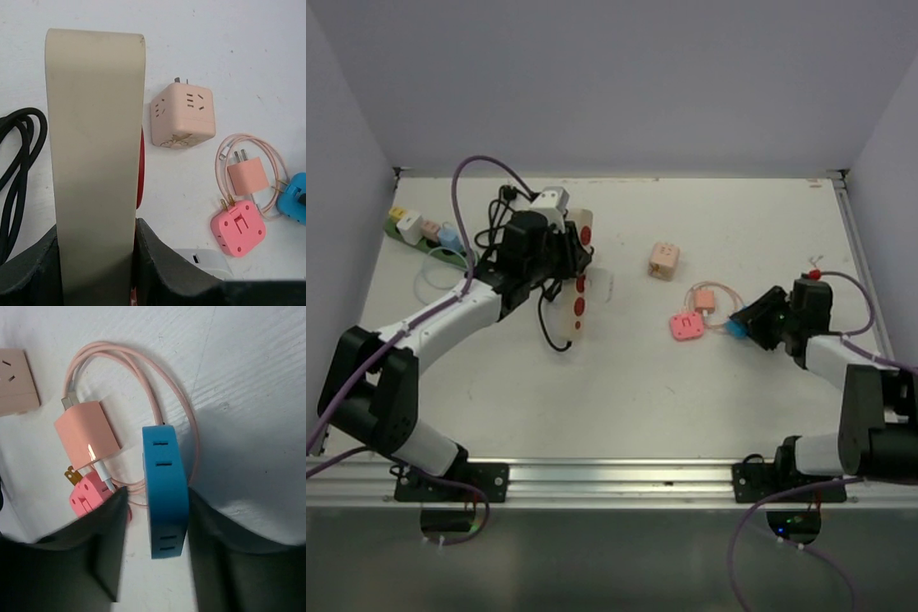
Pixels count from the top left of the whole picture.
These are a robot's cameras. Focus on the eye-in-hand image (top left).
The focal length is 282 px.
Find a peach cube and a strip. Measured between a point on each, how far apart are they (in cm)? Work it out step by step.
Peach cube: pixel (182, 115), depth: about 29.6 cm
Strip: pixel (94, 130), depth: about 8.3 cm
Offset across the image: about 8.9 cm
Depth offset = 29.6 - 8.3 = 21.3 cm
Total distance = sqrt(offset across the image^2 + depth offset^2) = sqrt(8.9^2 + 21.3^2) = 23.1 cm
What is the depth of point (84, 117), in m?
0.081
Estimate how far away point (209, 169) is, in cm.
36.8
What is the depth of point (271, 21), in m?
0.477
